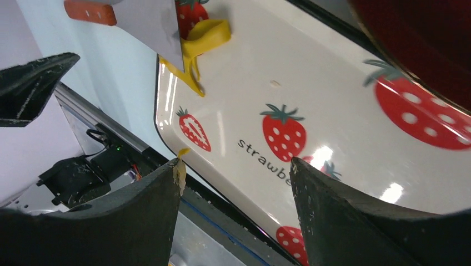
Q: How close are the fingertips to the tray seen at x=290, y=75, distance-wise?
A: approximately 3.5 in
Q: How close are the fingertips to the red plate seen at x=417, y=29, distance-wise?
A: approximately 5.0 in
